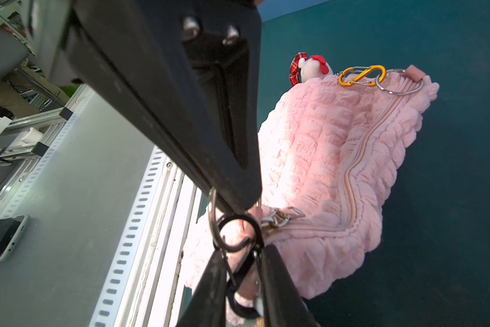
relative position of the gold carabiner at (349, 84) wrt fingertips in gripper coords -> right 11.6 cm; up 5.6 cm; forward 15.8 cm
